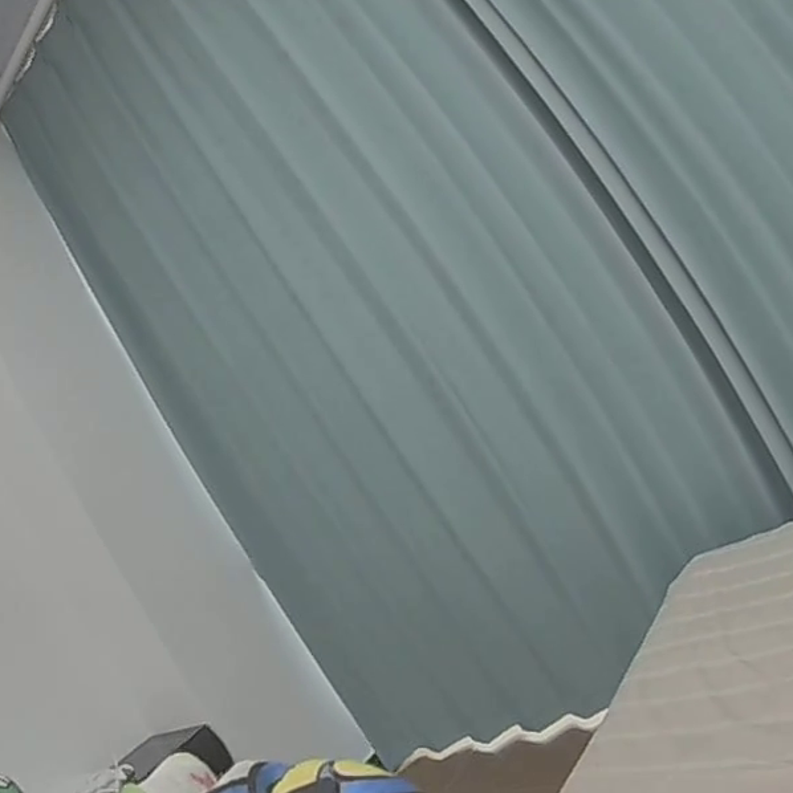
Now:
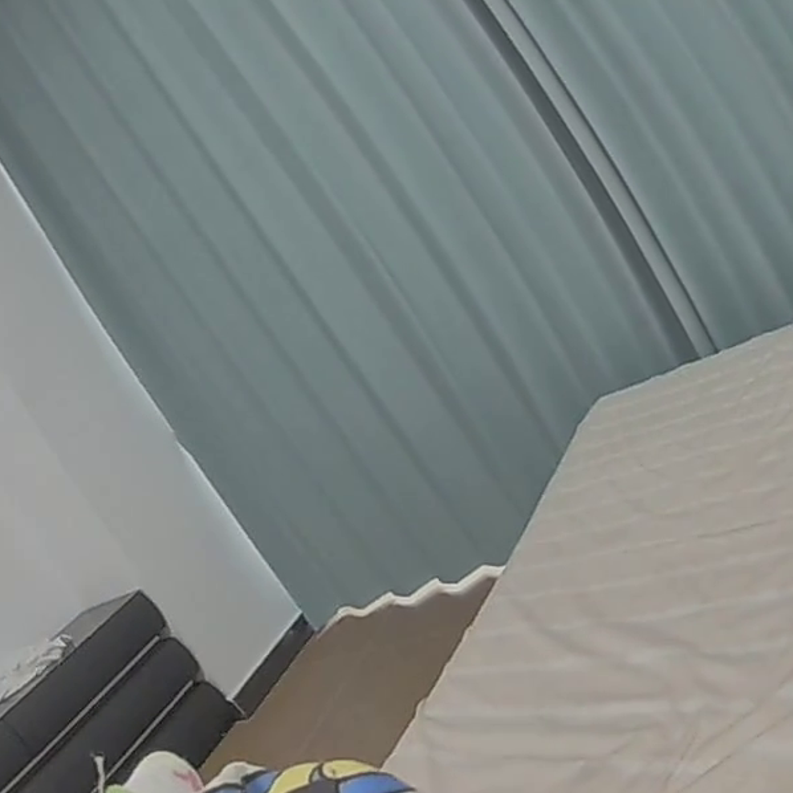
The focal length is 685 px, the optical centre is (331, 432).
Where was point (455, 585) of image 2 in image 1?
[539, 734]
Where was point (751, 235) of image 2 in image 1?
out of view
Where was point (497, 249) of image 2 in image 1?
[585, 392]
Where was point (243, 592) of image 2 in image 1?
[316, 727]
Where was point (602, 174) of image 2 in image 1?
[696, 313]
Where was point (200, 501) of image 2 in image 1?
[275, 633]
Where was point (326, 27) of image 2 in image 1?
[404, 158]
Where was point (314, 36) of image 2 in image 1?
[392, 168]
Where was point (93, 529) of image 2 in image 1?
[162, 659]
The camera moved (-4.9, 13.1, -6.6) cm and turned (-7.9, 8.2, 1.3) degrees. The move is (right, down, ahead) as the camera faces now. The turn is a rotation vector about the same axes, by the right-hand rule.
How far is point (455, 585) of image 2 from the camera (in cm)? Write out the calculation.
Match in image 1: (539, 734)
Lens distortion: too large to triangulate
Depth ≈ 214.3 cm
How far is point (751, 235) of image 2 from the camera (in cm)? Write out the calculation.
Match in image 1: out of view, so can't triangulate
Depth ≈ 133.0 cm
